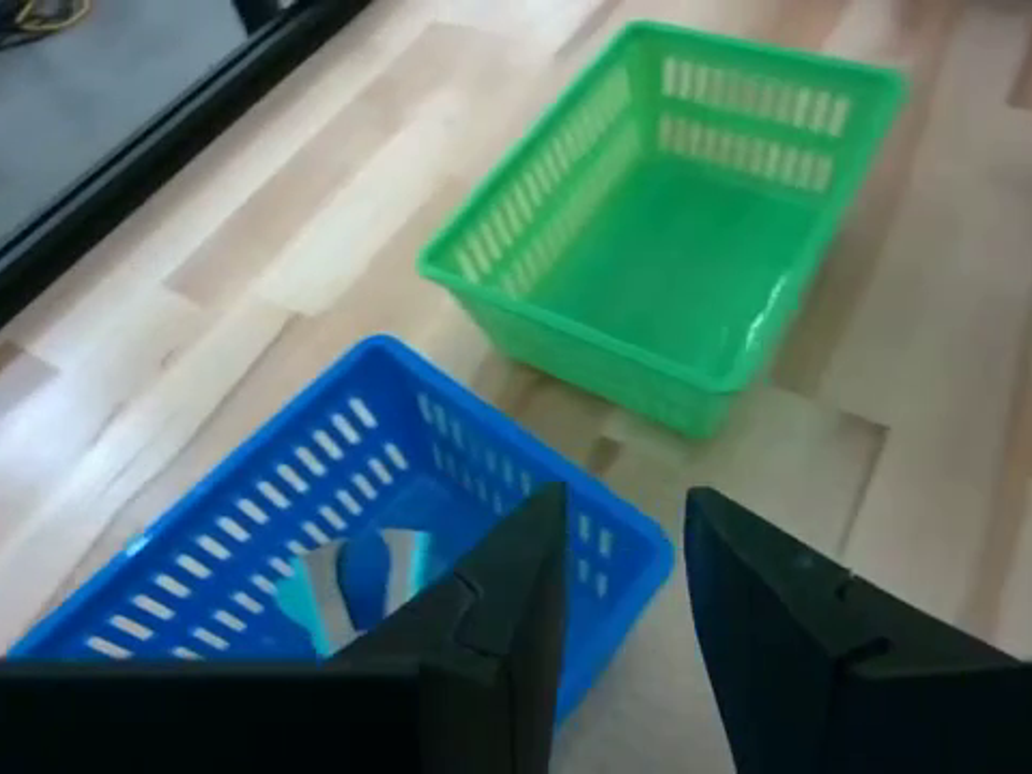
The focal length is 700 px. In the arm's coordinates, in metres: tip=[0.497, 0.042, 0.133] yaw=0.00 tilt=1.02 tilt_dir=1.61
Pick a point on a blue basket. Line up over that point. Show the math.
Blue basket: at (388, 452)
Going straight down, the gripper lands at: (627, 638)
Error right in the image: about -0.075 m
Error up in the image: about 0.073 m
Image right, in the arm's axes = (cos(yaw), sin(yaw)) = (cos(0.00), sin(0.00)) = (1.000, 0.000)
Image up, in the arm's axes = (-sin(yaw), cos(yaw)) = (0.000, 1.000)
Move = error right * image right + error up * image up = -0.075 * (1.000, 0.000) + 0.073 * (0.000, 1.000) = (-0.075, 0.073) m
Goal = tip + move = (0.497, 0.042) + (-0.075, 0.073) = (0.422, 0.115) m
Length of the move = sqrt((-0.075)^2 + 0.073^2) = 0.105 m
Lined up already (within 0.02 m)? 0.105 >= 0.02, so no
